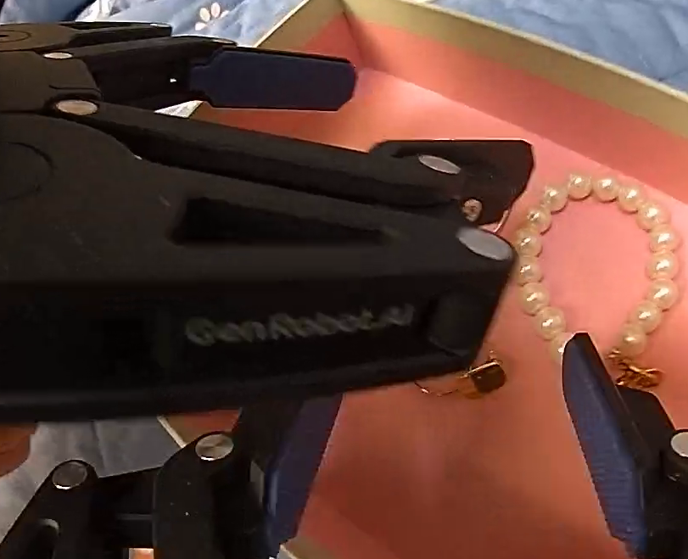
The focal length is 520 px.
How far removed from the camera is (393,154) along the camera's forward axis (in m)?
0.086

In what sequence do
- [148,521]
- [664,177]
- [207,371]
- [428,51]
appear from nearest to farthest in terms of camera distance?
[207,371] → [148,521] → [664,177] → [428,51]

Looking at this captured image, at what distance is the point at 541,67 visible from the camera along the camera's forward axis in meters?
0.139

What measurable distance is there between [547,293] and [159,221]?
125mm

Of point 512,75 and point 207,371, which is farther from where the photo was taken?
point 512,75

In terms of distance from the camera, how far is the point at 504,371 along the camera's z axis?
0.146 m

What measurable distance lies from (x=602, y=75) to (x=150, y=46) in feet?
0.399

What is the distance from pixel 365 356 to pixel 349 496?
0.102 metres

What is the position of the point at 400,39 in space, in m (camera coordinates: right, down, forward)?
(0.019, -0.089, 0.178)

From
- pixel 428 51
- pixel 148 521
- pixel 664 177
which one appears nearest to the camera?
pixel 148 521

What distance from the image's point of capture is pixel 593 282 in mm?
145

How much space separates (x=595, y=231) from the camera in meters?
0.150

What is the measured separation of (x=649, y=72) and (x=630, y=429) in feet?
0.512

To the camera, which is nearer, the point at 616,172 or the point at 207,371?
the point at 207,371

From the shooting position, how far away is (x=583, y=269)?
14.8cm

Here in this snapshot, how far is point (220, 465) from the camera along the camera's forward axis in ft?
0.261

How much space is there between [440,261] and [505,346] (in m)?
0.097

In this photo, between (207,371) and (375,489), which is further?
(375,489)

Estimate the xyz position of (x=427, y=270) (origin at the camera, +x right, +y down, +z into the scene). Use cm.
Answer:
(1.0, -0.1, 6.0)

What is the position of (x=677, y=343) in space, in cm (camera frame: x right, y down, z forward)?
(9.5, 2.1, 12.9)

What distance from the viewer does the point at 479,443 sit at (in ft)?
0.464

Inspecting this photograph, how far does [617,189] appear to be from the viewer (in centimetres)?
14.7

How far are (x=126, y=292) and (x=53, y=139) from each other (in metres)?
0.027
